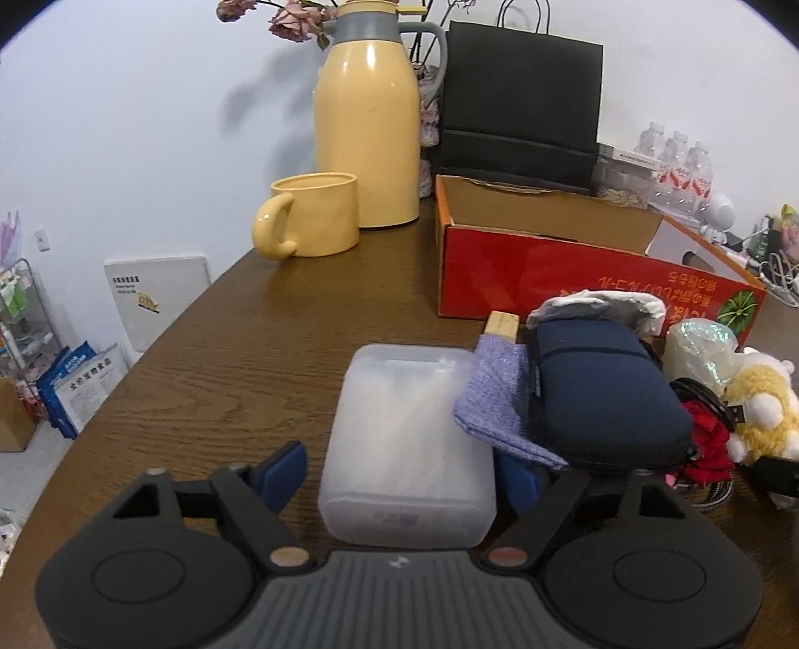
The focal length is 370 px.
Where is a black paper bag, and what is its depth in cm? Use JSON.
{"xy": [519, 95], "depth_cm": 45.0}
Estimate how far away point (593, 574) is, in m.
0.05
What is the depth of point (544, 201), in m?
0.42
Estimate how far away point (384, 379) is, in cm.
15.7
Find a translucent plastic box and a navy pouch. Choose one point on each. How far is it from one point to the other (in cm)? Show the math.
Translucent plastic box: pixel (410, 449), depth ≈ 13.0 cm
Navy pouch: pixel (599, 394), depth ≈ 13.5 cm
Gap in the image plane ≈ 8.0 cm
Depth gap = 13.5 - 13.0 = 0.5 cm
Distance = sqrt(gap in the image plane^2 + depth gap^2) = sqrt(8.0^2 + 0.5^2) = 8.0 cm
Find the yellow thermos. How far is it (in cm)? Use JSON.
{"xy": [369, 134], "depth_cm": 37.8}
